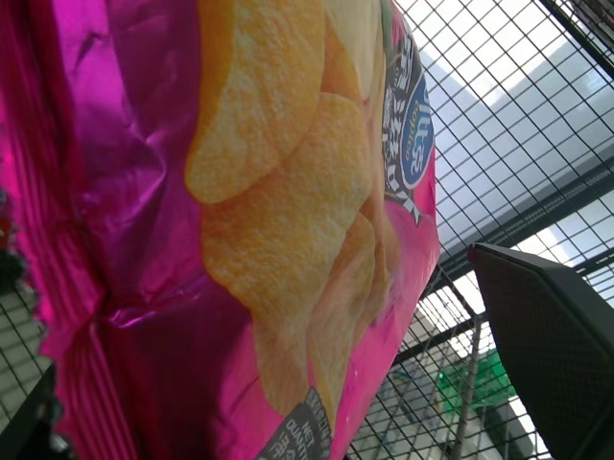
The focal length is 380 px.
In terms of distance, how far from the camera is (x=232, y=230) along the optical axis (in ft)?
0.200

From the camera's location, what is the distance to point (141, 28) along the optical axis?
52 mm

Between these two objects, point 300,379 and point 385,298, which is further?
point 385,298

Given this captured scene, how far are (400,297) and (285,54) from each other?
84 mm

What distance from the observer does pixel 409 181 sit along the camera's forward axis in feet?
0.424

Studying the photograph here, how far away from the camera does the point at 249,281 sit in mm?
62

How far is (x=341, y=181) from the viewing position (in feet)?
0.240

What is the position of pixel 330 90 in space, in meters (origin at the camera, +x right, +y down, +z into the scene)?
(0.005, -0.027, 0.072)

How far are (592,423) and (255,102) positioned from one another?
7.5 centimetres

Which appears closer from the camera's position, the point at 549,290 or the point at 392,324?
the point at 549,290

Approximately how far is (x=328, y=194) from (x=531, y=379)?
0.054m

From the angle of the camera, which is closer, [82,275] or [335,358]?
[82,275]

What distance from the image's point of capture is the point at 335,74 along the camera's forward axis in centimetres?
7.3

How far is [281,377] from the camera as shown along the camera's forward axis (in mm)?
69

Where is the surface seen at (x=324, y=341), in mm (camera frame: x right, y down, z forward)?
(5, 24, 80)

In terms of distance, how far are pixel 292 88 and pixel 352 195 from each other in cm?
2.5

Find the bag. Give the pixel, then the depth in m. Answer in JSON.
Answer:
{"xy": [240, 219], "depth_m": 0.062}

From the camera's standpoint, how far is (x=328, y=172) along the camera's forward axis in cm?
7.1
